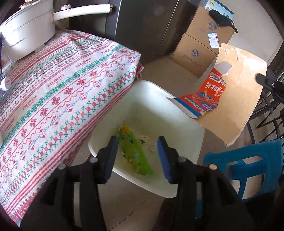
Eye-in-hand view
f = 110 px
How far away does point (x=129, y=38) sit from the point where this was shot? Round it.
I'd say 41 centimeters.

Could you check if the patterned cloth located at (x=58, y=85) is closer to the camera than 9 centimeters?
Nope

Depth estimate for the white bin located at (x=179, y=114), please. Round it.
Looks like 29 centimeters.

